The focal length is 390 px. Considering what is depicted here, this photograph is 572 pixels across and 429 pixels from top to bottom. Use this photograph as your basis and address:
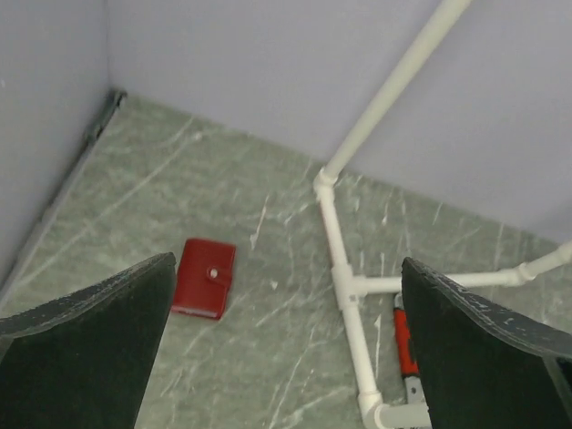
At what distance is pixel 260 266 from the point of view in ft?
2.00

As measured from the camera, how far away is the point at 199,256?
562mm

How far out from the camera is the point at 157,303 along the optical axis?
134 mm

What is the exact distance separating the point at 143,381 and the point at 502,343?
101mm

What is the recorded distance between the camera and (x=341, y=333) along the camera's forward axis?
0.59 meters

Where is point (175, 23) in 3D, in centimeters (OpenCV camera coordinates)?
(-16.1, -28.0, 58.1)

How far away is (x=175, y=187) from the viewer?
0.64 meters

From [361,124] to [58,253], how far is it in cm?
45.1

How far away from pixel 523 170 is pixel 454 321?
0.71m

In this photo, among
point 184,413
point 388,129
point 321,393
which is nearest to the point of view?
point 184,413

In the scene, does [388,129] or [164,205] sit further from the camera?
[388,129]

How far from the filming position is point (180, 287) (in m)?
0.54

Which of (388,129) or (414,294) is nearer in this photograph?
(414,294)

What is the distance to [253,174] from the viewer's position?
690 mm

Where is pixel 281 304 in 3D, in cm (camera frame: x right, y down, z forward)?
(-0.5, 13.5, 58.9)

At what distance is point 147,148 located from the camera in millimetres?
656

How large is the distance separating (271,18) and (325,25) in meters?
0.07

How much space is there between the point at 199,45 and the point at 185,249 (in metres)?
0.31

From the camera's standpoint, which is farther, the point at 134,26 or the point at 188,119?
the point at 188,119

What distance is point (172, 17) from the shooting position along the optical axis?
0.57 meters

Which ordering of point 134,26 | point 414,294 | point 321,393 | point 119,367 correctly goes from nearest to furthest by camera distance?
point 119,367
point 414,294
point 321,393
point 134,26

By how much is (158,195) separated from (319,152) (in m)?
0.30

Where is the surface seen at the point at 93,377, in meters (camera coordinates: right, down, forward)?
(-0.045, 0.038, 0.094)
